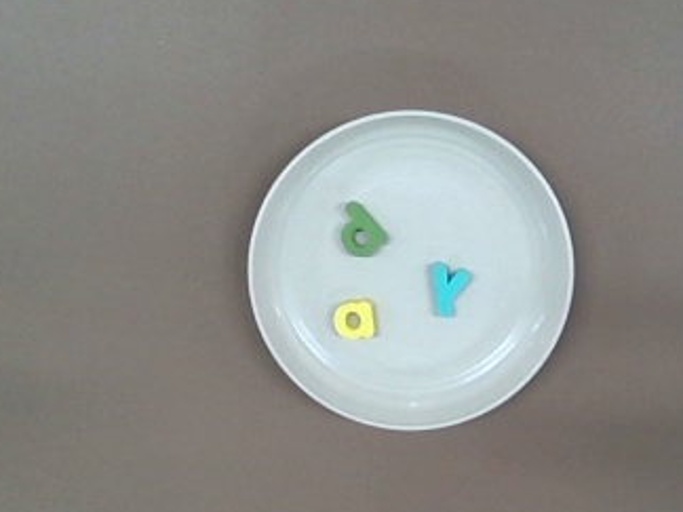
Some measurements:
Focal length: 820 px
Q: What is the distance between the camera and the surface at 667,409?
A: 520 mm
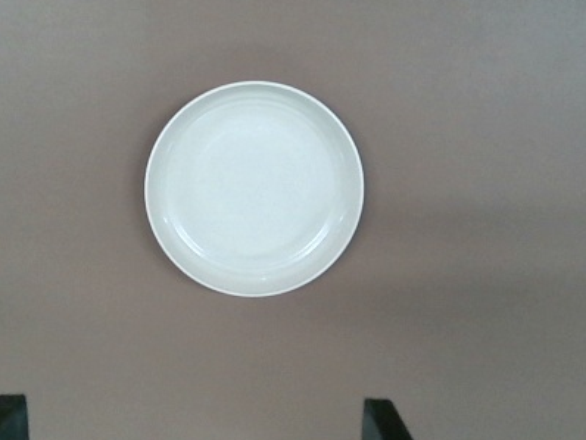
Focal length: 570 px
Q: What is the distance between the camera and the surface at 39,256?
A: 528 mm
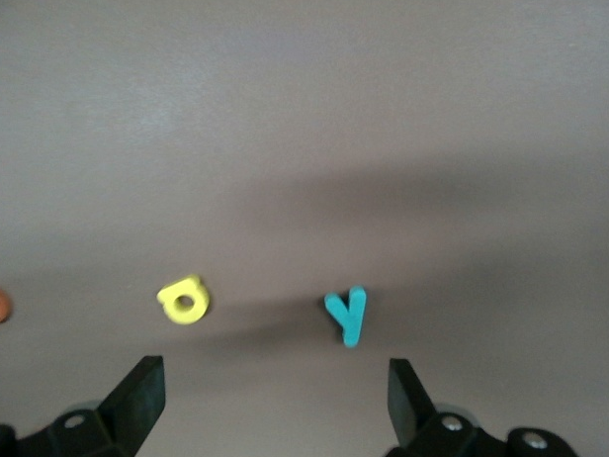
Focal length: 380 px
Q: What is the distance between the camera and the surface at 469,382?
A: 236 mm
